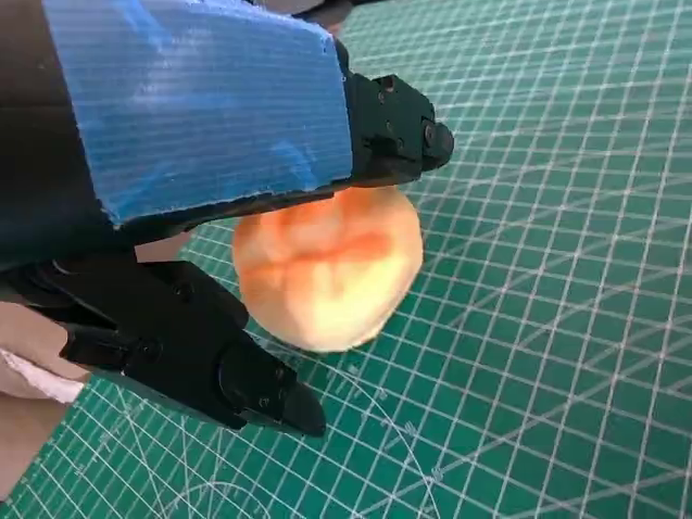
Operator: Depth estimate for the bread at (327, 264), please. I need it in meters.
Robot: Approx. 0.145 m
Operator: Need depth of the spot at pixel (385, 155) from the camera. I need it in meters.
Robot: Approx. 0.110 m
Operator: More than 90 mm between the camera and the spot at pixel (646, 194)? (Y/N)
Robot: Y
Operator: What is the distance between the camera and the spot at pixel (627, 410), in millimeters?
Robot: Approx. 118 mm
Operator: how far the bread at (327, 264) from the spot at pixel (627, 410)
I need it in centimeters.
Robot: Approx. 9.8 cm
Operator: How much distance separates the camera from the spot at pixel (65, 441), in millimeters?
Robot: Approx. 208 mm
